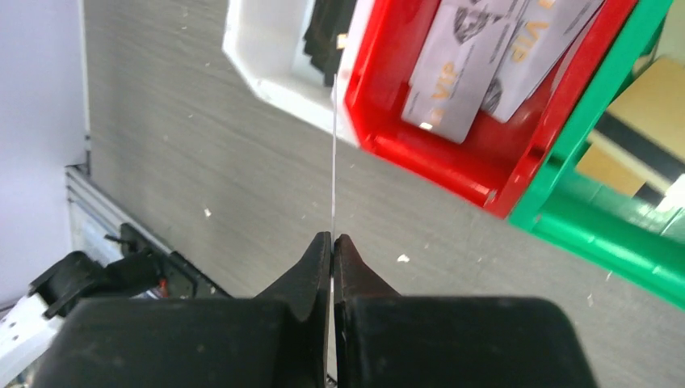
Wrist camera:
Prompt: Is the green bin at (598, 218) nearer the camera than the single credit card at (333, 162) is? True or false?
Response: True.

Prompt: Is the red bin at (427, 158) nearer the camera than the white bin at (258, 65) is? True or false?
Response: True.

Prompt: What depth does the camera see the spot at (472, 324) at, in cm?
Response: Approx. 3.3 cm.

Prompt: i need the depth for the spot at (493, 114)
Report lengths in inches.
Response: Approx. 9.6 in.

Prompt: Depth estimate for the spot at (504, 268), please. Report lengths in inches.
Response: Approx. 10.8 in.

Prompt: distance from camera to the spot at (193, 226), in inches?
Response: Approx. 19.4 in.

